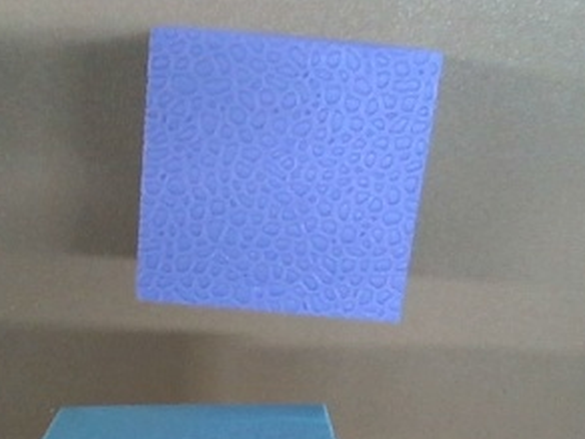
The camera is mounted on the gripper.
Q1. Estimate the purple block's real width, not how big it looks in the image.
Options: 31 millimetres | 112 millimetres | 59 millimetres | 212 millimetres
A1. 59 millimetres

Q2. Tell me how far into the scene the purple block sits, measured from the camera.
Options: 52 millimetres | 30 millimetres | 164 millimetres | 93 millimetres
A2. 164 millimetres

